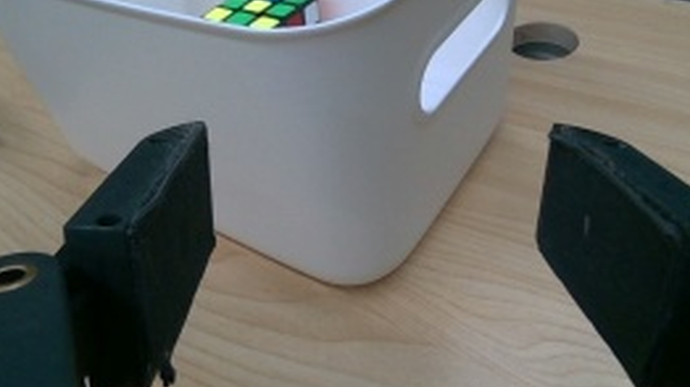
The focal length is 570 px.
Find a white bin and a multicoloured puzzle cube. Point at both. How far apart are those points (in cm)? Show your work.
White bin: pixel (348, 106), depth ~ 18.9 cm
Multicoloured puzzle cube: pixel (264, 6), depth ~ 37.0 cm
Gap in the image plane ~ 9.1 cm
Depth gap = 37.0 - 18.9 = 18.1 cm
Total distance = sqrt(gap in the image plane**2 + depth gap**2) = sqrt(9.1**2 + 18.1**2) = 20.3 cm
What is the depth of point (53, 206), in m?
0.351
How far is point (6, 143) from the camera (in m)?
0.408
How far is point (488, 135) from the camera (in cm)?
31.8
